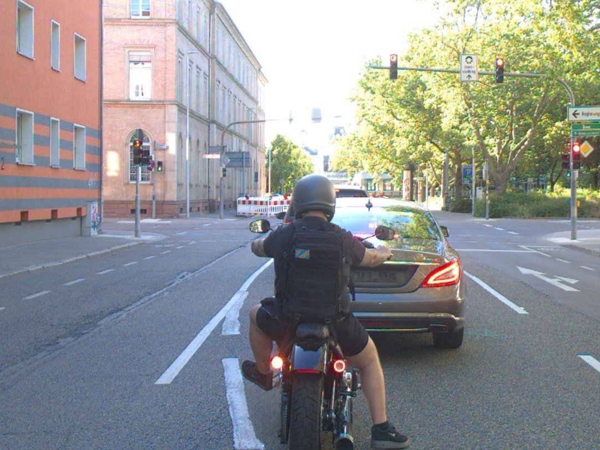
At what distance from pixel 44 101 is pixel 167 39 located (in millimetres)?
23497

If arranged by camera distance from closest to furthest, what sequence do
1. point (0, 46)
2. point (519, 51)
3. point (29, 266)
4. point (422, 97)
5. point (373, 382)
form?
1. point (373, 382)
2. point (29, 266)
3. point (0, 46)
4. point (519, 51)
5. point (422, 97)

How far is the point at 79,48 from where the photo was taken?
29766 mm

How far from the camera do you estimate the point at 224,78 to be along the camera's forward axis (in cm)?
6603

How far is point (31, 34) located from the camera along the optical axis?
2480cm

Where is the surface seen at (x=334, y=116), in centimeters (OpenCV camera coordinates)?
(198, -599, 5164)

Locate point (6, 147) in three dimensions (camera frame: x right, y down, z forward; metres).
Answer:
(-6.86, -1.75, 21.42)

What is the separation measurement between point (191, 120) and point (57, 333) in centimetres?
4380

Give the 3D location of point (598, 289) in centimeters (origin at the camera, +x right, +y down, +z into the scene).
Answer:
(488, 102, 1443)

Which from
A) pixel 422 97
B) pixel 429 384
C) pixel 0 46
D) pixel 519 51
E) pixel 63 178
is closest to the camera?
pixel 429 384

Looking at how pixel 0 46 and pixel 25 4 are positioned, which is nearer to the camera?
pixel 0 46

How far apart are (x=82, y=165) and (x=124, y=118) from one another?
19.3 metres

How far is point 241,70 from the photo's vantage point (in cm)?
7647

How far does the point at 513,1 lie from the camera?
2349 cm

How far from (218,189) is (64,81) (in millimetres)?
35577

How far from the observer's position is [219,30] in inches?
2493

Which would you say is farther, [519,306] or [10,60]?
[10,60]

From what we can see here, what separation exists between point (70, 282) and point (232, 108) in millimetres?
56124

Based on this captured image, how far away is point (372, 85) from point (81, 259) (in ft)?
186

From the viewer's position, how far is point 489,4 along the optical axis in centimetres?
2332

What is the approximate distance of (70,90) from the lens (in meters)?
28.1

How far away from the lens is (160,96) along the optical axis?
48.5m

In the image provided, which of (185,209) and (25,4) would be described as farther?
(185,209)
